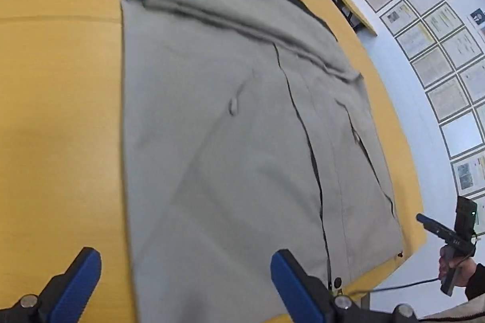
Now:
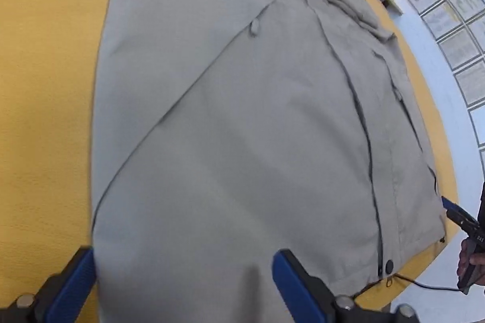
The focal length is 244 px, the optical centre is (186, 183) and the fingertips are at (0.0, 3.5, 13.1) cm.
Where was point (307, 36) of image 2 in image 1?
[277, 102]
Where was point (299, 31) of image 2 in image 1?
[270, 99]
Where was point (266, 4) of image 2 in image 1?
[243, 80]
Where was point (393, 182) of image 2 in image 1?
[343, 217]
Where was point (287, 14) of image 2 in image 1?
[262, 82]
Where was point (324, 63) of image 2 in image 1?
[289, 125]
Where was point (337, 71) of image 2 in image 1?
[299, 132]
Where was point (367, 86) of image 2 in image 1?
[325, 139]
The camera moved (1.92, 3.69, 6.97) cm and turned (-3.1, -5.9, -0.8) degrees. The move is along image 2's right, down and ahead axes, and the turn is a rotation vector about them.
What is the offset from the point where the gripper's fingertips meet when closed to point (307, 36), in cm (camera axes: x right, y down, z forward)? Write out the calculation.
Match in image 1: (277, 102)
Lens distortion: too large to triangulate
Depth by eye ≈ 19.1 cm
Right of the camera ≈ 12.3 cm
Down from the camera ≈ -15.0 cm
From the fingertips = (right, down, depth) − fingertips = (12.3, -15.0, 19.1) − (0.0, 3.5, 13.1) = (12.3, -18.5, 6.0) cm
Is that point where the fingertips would close? no
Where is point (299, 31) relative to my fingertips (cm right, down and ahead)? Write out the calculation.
Match in image 1: (270, 99)
Lens distortion: too large to triangulate
Depth by eye ≈ 18.8 cm
Right of the camera ≈ 11.3 cm
Down from the camera ≈ -15.1 cm
From the fingertips = (right, down, depth) − fingertips = (11.3, -15.1, 18.8) − (0.0, 3.5, 13.1) = (11.3, -18.6, 5.7) cm
Is that point where the fingertips would close? no
